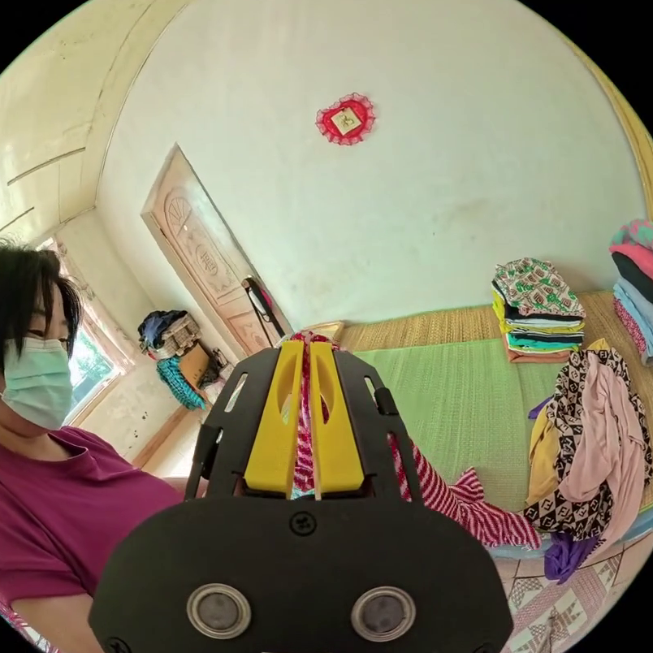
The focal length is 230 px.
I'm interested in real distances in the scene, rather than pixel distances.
est. distance the spot at <411, 289> to the spot at <296, 278>: 0.91 m
the spot at <155, 460> depth from viewpoint: 2.44 m
the spot at <204, 370> or the spot at <179, 245> farther away: the spot at <204, 370>
depth reading for the spot at <296, 278>: 1.84 m
the spot at <238, 274> camera range: 2.11 m
